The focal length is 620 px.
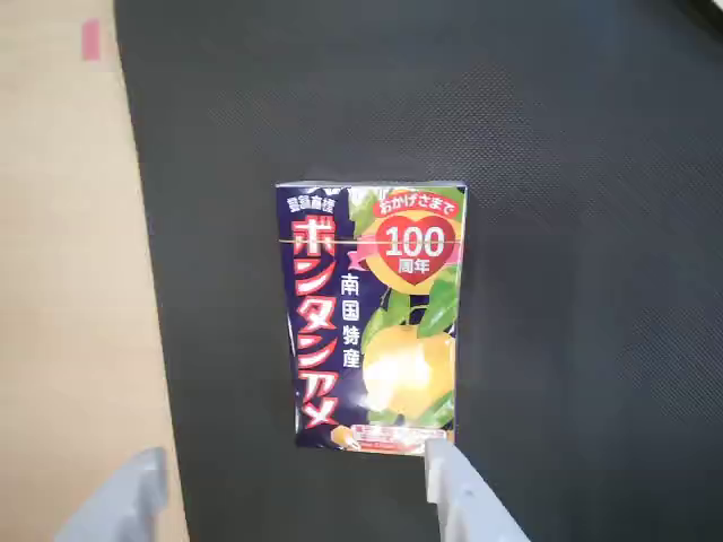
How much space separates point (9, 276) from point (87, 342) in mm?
44

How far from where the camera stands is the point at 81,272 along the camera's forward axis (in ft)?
0.592

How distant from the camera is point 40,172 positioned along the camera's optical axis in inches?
6.83

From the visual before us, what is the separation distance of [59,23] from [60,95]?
26 mm

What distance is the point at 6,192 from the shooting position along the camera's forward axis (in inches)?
6.93

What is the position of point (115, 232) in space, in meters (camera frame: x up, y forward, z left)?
(0.011, 0.176, 0.092)

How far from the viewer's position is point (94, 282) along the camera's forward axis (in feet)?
0.593

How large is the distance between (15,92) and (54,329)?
87mm

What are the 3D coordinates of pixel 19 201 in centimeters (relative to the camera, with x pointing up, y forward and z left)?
(2.3, 17.7, 13.7)

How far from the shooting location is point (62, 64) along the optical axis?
16.4 cm

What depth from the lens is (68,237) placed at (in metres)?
0.178

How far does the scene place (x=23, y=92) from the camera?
167 mm

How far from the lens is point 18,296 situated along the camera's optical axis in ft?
0.610

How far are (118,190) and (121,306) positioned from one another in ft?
0.125

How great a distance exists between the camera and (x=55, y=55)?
0.164 metres

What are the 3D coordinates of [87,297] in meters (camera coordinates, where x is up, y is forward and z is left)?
(-0.010, 0.182, 0.107)

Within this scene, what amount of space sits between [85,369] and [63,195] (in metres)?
0.062
